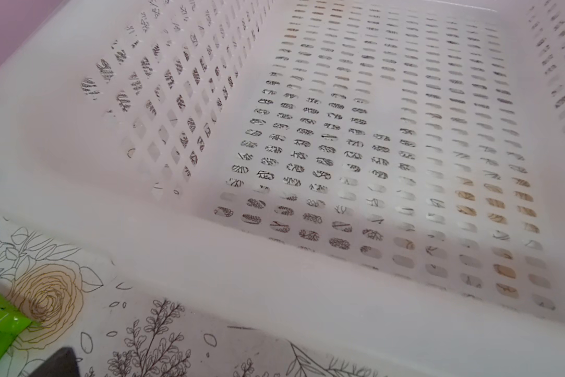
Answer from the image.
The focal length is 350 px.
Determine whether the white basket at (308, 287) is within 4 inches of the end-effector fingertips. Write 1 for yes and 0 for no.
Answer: 1
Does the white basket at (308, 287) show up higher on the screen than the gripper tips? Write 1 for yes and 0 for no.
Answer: 1
